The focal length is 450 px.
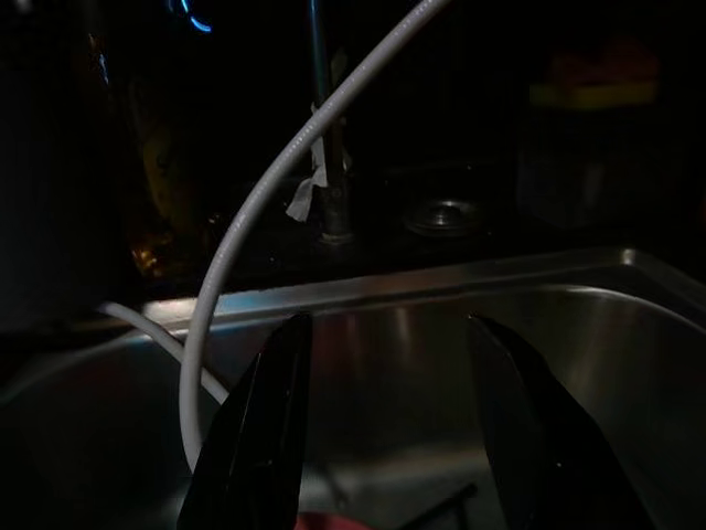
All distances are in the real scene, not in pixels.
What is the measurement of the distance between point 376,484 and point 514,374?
374mm

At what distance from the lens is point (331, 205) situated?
0.376m

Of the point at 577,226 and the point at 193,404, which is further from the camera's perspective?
the point at 577,226

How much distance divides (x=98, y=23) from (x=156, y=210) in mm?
134

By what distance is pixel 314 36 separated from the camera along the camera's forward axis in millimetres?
334

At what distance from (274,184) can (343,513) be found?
0.999ft

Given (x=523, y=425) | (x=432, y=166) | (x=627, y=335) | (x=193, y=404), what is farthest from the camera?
(x=432, y=166)

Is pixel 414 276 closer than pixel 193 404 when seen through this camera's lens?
No

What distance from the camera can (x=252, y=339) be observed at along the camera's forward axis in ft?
1.192

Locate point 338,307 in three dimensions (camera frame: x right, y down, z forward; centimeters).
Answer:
(-1.2, 4.0, 36.6)

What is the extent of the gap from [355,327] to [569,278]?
186mm

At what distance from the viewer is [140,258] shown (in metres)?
0.374

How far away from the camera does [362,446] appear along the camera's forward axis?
0.412 meters

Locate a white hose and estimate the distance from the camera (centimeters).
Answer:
(242, 221), 25.6 centimeters

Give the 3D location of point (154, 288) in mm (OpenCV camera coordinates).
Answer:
(-167, 25, 373)

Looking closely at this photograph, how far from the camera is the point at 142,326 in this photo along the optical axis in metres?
0.347

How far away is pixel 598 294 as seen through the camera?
14.27 inches

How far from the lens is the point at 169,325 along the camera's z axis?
35.6 centimetres
